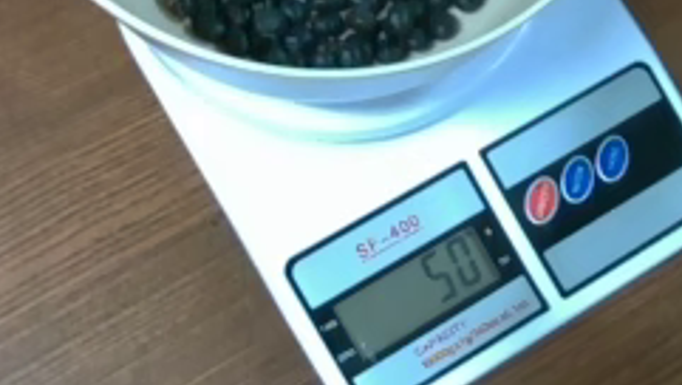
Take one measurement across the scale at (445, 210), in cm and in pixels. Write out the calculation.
Real span ≈ 14.9 cm
Edges: (244, 239), (627, 14)
Apparent span = √((627 - 244)² + (239 - 14)²) = 444 px
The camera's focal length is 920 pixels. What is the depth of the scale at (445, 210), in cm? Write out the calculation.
Distance = focal length · real span / apparent span = 920 · 14.9 / 444 = 30.9 cm
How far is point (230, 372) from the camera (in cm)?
29.7
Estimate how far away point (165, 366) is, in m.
0.295
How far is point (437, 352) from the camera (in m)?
0.290
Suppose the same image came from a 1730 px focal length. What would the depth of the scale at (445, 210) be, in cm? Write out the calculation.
Distance = focal length · real span / apparent span = 1730 · 14.9 / 444 = 58.1 cm
